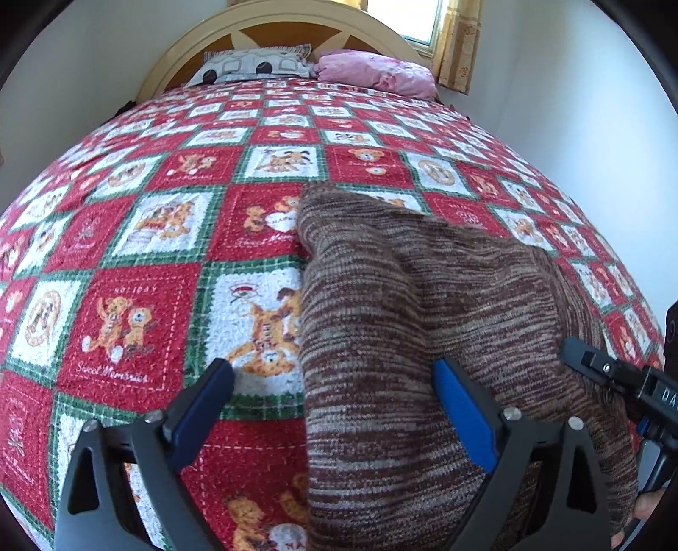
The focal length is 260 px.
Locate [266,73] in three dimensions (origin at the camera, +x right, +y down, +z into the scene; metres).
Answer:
(-0.293, -0.982, 0.848)

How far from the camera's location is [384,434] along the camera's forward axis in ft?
0.25

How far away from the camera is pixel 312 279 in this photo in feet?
0.38

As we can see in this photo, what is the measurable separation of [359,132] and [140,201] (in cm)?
33.2

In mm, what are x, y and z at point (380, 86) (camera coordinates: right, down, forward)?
(219, -895, 875)

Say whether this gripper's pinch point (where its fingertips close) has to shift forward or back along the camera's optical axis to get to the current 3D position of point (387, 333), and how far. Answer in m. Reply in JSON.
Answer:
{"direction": "back", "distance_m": 0.033}

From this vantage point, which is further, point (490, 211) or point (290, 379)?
point (490, 211)

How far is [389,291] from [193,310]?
0.336 feet

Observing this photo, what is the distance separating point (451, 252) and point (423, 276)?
1.22 inches

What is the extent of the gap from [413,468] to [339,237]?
106 millimetres

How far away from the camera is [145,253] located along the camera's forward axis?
148 mm

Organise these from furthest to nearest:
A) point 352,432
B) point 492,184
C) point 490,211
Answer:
point 492,184
point 490,211
point 352,432

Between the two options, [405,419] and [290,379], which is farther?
[290,379]

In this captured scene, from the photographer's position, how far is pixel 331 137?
322 millimetres

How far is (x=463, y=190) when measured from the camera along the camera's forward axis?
0.883ft

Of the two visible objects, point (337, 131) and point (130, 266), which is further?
point (337, 131)

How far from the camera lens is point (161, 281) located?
136mm

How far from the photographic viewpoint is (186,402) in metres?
0.07

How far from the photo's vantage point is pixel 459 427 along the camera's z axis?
0.244 ft

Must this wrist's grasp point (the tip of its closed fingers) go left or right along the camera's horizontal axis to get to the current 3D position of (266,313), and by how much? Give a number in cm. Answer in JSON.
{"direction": "left", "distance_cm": 3.4}

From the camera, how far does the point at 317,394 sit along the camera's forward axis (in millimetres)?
88

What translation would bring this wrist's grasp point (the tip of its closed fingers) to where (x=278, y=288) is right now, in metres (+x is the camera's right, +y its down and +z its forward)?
(-0.030, -0.035, 0.014)

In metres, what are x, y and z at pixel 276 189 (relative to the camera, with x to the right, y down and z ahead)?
(-0.048, -0.087, 0.211)

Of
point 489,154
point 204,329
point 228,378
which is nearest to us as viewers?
point 228,378

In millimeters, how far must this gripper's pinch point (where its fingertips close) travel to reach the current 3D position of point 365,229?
68

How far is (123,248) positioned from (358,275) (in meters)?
0.17

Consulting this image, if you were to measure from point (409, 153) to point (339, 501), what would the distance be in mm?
360
